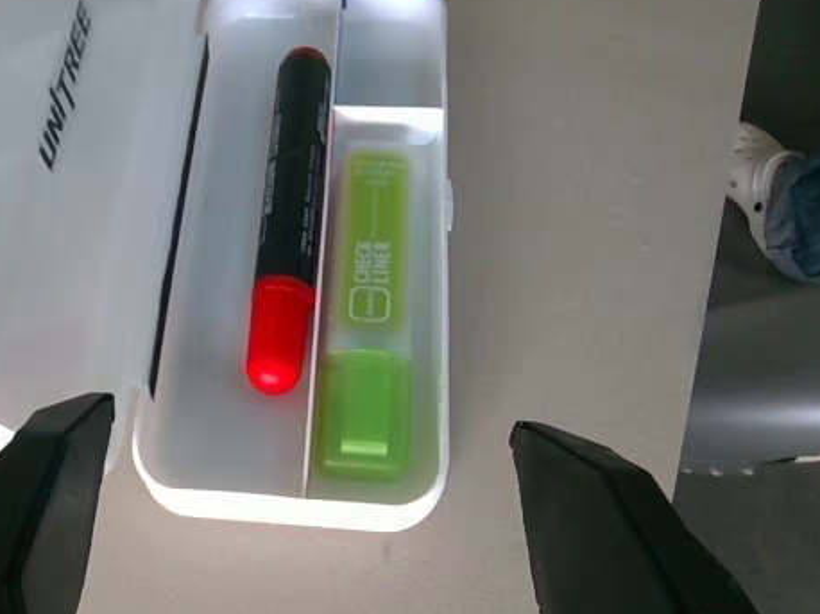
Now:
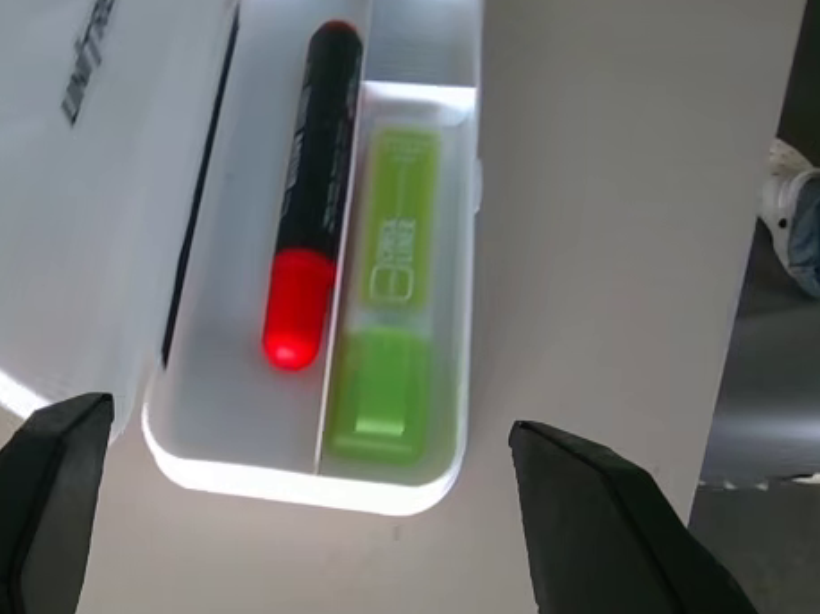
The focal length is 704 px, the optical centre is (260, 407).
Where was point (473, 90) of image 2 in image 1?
[440, 110]
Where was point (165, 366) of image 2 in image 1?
[153, 397]
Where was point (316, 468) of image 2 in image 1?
[304, 490]
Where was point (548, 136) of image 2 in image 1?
[516, 150]
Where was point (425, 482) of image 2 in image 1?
[411, 499]
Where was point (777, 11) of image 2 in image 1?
[731, 18]
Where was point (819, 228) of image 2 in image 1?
[793, 210]
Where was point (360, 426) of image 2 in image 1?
[345, 448]
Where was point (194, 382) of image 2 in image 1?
[181, 411]
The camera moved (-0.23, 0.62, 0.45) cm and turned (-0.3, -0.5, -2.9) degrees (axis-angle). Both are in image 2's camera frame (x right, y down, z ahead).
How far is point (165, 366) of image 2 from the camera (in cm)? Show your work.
Same point in image 1: (153, 397)
Lens distortion: small
Corrected for the turn = (153, 397) rotated by (0.3, 0.5, 2.9) degrees = (160, 388)
Shift in y = 388 − 366 = 22 px
Pixels from centre = 388 − 407 = -19 px
Depth = (focal length × move down − pixels from centre × move ahead) / shift = (704 × 0.62 − (-19) × 0.45) / 22 = (436.48 − (-8.55)) / 22 = 445.03 / 22 = 20.2 cm
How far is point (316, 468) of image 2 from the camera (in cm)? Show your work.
Same point in image 1: (304, 490)
Lens distortion: small
Corrected for the turn = (304, 490) rotated by (0.3, 0.5, 2.9) degrees = (306, 489)
Shift in y = 489 − 468 = 21 px
Pixels from centre = 489 − 407 = 82 px
Depth = (focal length × move down − pixels from centre × move ahead) / shift = (704 × 0.62 − 82 × 0.45) / 21 = (436.48 − 36.9) / 21 = 399.58 / 21 = 19.0 cm
